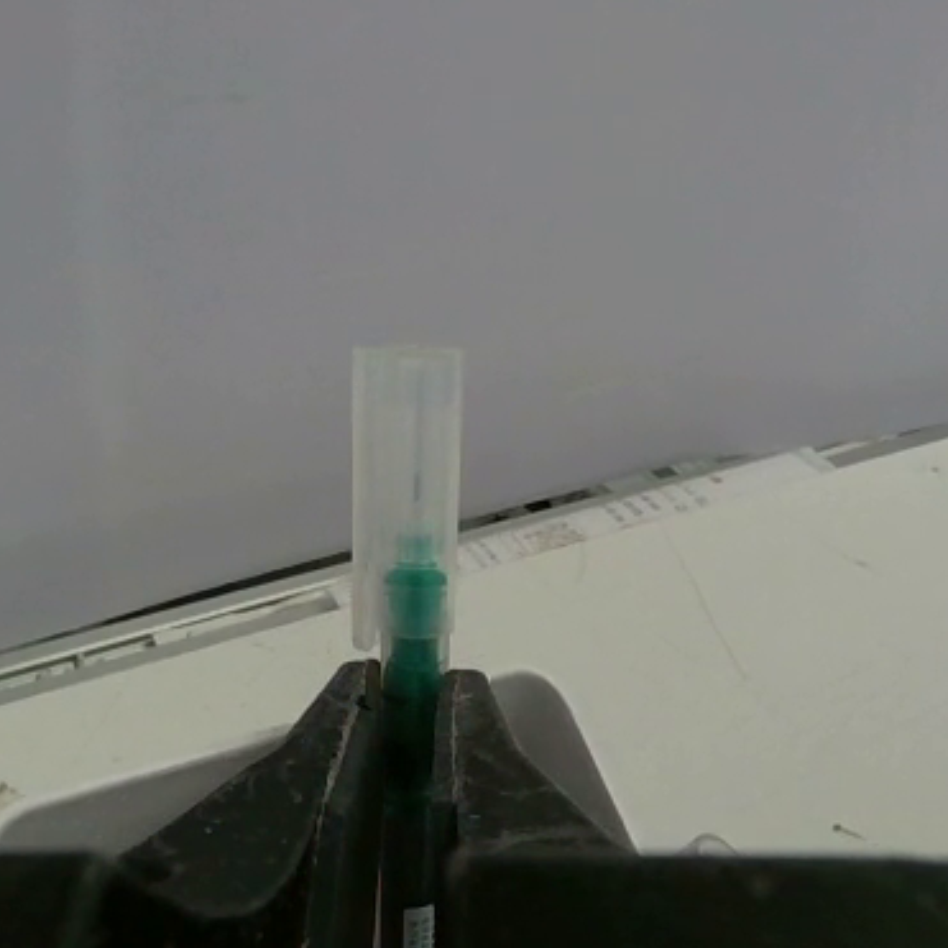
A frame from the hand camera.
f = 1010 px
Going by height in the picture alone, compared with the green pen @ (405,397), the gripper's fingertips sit lower.
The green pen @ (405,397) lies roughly 4 cm from the fingertips.
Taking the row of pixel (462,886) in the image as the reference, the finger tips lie above it.
